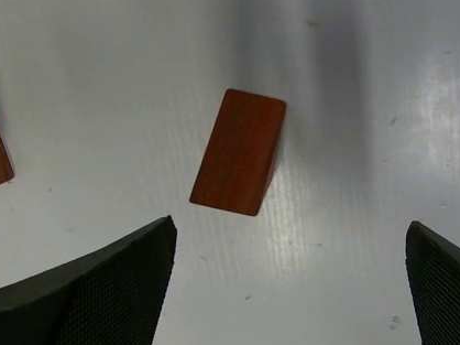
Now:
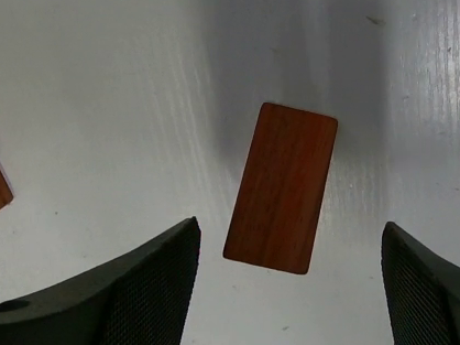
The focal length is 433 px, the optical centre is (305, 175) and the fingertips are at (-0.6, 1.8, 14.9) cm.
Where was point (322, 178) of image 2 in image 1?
[272, 145]
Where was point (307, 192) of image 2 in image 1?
[259, 154]
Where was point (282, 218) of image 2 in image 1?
[239, 172]
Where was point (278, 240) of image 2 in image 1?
[235, 189]
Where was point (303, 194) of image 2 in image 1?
[256, 156]
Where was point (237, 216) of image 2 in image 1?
[202, 171]
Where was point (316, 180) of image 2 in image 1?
[266, 146]
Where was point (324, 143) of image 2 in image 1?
[274, 119]
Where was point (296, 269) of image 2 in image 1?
[249, 211]
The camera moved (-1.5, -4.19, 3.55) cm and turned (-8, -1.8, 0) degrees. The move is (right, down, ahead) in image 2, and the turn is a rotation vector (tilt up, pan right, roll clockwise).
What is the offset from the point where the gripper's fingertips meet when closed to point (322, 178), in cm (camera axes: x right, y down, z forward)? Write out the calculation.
In image 1: (272, 145)
Lens distortion: small
Corrected for the turn = (272, 145) rotated by (8, 1.8, 0) degrees = (285, 83)
Shift in y = 83 - 178 = -95 px
Pixels from centre = 83 - 175 = -92 px
Depth = (focal length · move down - pixels from centre · move ahead) / shift = (433 · (-4.19) - (-92) · 3.55) / (-95) = (-1814.27 - (-326.6)) / (-95) = -1487.67 / (-95) = 15.7 cm
Right of the camera = (x - centre x) · depth / focal length = (322 - 305) · 15.7 / 433 = 0.6 cm
Down from the camera = (y - centre y) · depth / focal length = (178 - 175) · 15.7 / 433 = 0.1 cm
Offset = (right, down, depth) - fingertips = (0.6, 0.1, 15.7) - (-0.6, 1.8, 14.9) = (1.2, -1.7, 0.8) cm
Is that point where the fingertips would close? no
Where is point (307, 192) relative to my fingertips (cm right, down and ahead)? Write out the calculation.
In image 1: (259, 154)
Lens distortion: small
Corrected for the turn = (259, 154) rotated by (8, 1.8, 0) degrees = (272, 93)
Shift in y = 93 - 192 = -99 px
Pixels from centre = 93 - 175 = -82 px
Depth = (focal length · move down - pixels from centre · move ahead) / shift = (433 · (-4.19) - (-82) · 3.55) / (-99) = (-1814.27 - (-291.1)) / (-99) = -1523.17 / (-99) = 15.4 cm
Right of the camera = (x - centre x) · depth / focal length = (307 - 305) · 15.4 / 433 = 0.1 cm
Down from the camera = (y - centre y) · depth / focal length = (192 - 175) · 15.4 / 433 = 0.6 cm
Offset = (right, down, depth) - fingertips = (0.1, 0.6, 15.4) - (-0.6, 1.8, 14.9) = (0.7, -1.2, 0.5) cm
Is that point where the fingertips would close? maybe
